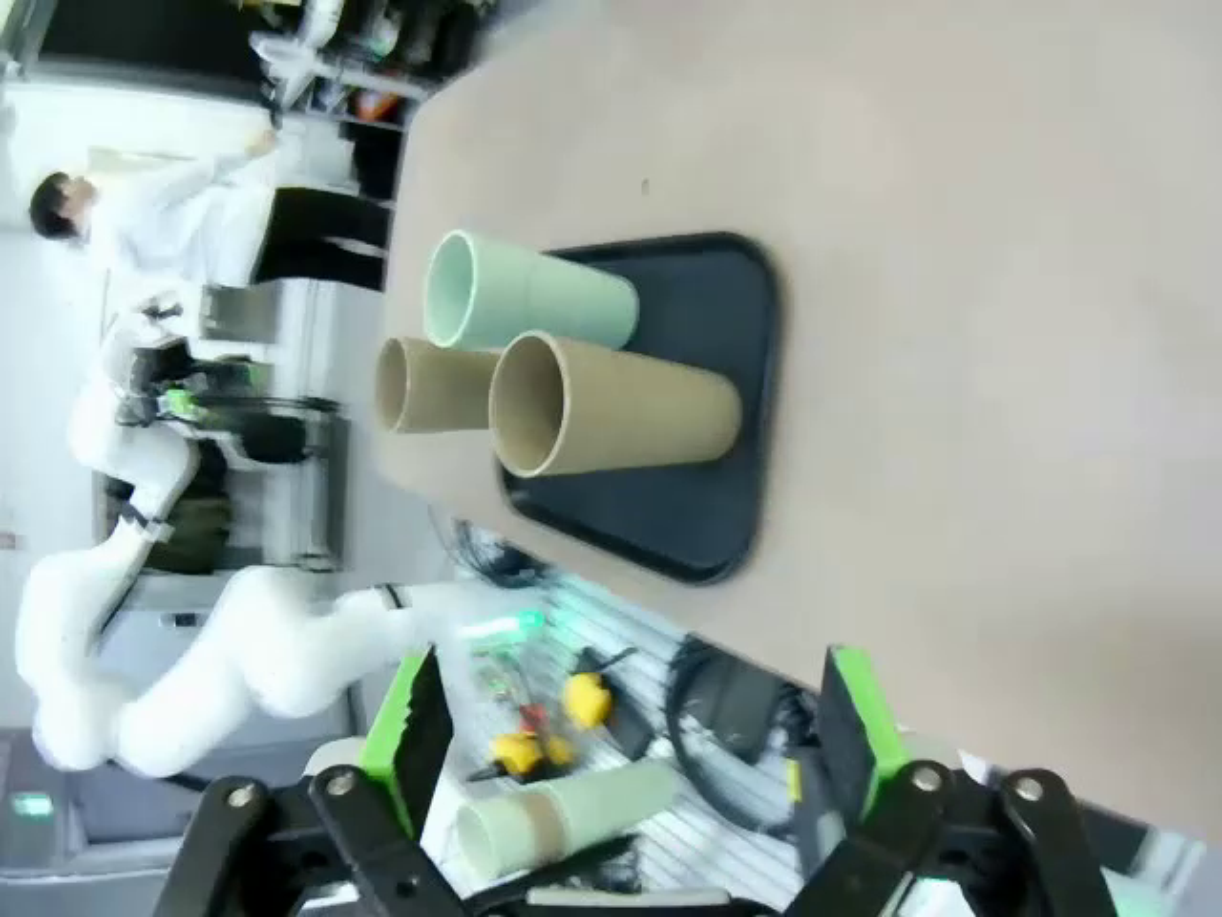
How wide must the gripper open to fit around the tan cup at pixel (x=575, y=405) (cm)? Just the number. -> 7.4
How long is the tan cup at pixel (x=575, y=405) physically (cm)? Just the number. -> 17.2
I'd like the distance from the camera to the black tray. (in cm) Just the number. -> 53.0
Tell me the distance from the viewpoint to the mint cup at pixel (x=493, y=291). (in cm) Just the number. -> 46.6
